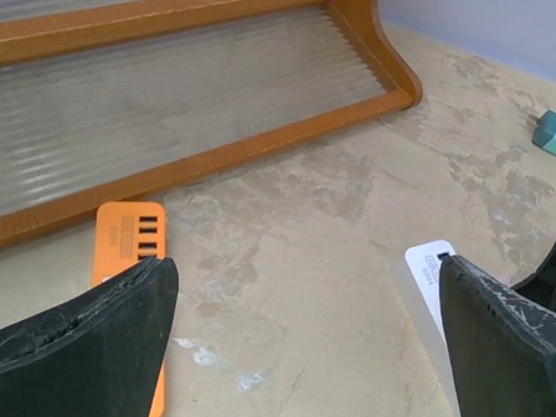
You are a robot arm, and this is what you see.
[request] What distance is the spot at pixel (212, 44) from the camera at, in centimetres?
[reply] 55.7
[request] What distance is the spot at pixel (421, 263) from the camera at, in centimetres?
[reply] 43.8
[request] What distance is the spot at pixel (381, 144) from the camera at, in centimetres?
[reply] 53.5
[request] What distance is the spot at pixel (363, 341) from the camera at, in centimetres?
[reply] 42.7
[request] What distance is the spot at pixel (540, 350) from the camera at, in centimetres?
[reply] 7.9
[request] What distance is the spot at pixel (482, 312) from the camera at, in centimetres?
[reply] 10.6
